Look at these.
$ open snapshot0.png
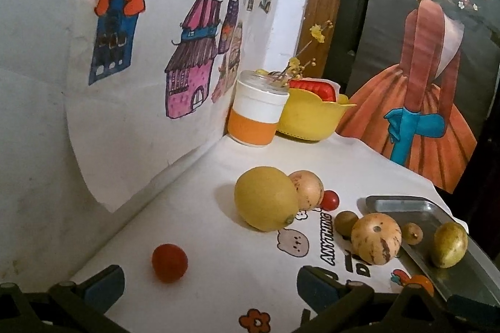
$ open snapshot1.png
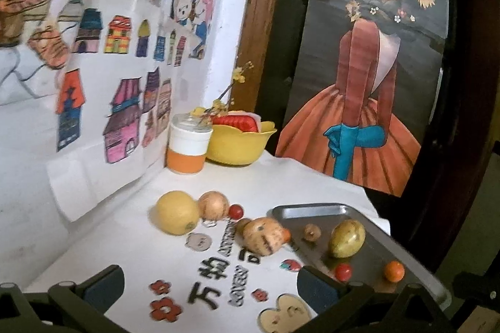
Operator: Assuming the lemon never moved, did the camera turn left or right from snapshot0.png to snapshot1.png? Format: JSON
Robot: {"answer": "right"}
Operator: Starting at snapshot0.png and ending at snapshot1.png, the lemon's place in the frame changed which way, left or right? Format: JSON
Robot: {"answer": "left"}
